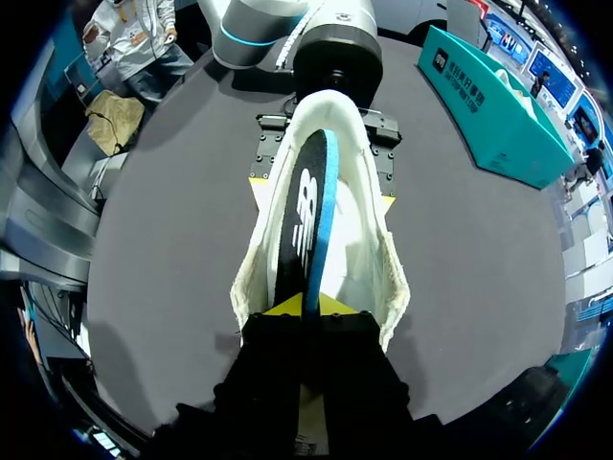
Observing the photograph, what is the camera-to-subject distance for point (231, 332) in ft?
0.527

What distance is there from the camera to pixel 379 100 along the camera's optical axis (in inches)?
11.36

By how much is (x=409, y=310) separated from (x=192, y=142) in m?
0.351

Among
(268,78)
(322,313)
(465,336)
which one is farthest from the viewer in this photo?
(268,78)

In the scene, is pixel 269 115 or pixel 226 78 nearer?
pixel 269 115

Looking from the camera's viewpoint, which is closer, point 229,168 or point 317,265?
point 317,265

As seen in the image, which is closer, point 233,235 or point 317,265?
point 317,265

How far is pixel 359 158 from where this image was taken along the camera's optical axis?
0.119 metres

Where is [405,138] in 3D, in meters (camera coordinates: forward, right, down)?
(0.254, 0.137, -0.119)

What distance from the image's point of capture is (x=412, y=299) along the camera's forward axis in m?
0.174

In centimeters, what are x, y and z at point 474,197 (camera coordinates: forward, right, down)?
(22.0, 23.4, -3.2)

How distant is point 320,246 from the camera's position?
0.301 ft

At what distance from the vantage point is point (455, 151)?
251 mm

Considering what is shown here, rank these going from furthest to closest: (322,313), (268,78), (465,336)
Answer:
(268,78) > (465,336) > (322,313)

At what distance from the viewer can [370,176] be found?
0.117 meters

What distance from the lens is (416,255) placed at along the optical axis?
0.627ft

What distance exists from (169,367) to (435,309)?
0.973 feet

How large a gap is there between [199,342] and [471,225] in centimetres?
34.5

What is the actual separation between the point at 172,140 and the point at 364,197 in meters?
0.308

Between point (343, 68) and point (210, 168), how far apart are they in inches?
7.68

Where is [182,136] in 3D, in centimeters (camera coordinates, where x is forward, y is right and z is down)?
(25.5, -20.3, -13.3)

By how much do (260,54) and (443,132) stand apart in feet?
1.073

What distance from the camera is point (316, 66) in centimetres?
11.3
